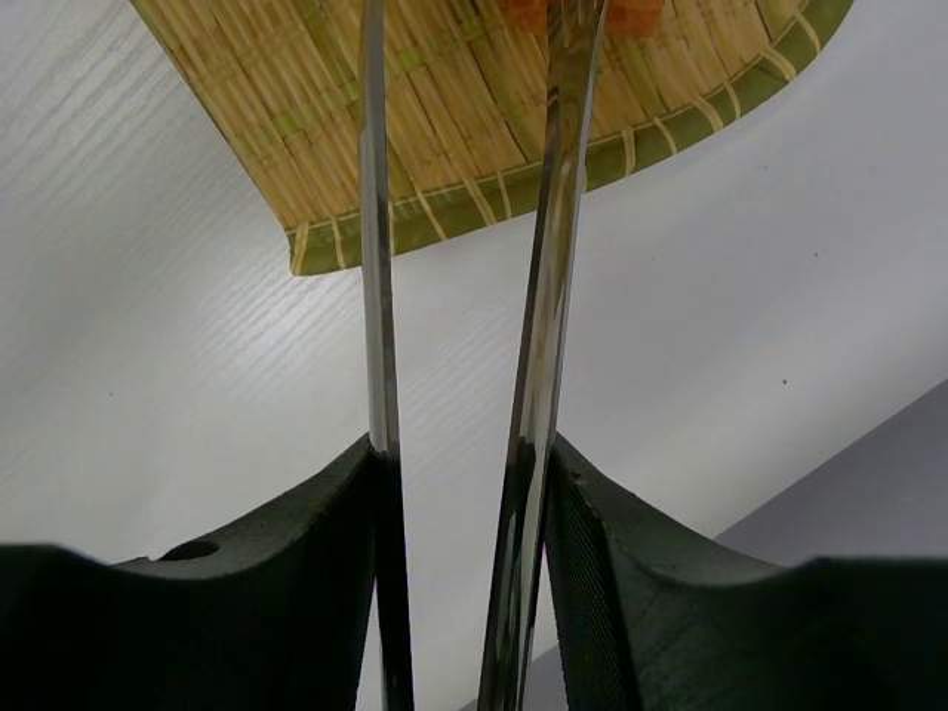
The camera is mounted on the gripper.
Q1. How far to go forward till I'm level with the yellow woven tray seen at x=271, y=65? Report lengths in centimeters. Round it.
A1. 9

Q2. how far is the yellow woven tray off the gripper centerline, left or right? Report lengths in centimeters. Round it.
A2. 5 left

